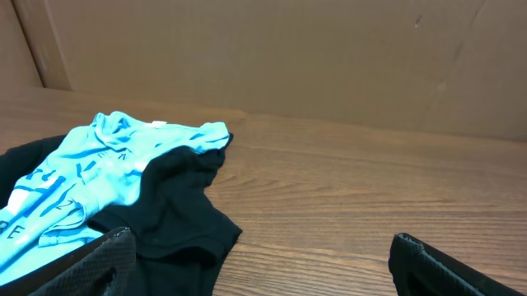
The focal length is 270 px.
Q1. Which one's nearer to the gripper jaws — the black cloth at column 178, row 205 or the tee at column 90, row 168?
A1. black cloth

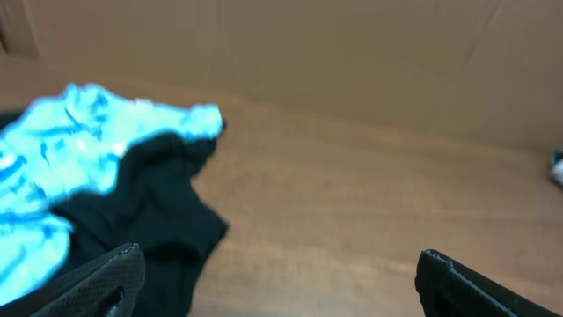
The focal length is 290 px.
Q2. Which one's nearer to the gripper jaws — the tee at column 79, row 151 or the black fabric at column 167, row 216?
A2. black fabric

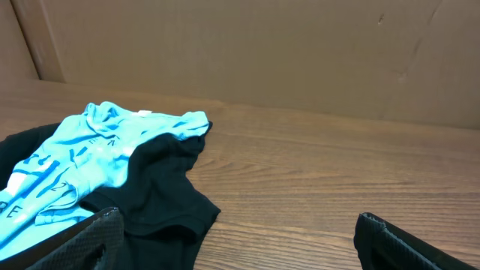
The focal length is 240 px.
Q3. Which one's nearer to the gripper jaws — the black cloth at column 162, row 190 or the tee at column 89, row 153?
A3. black cloth

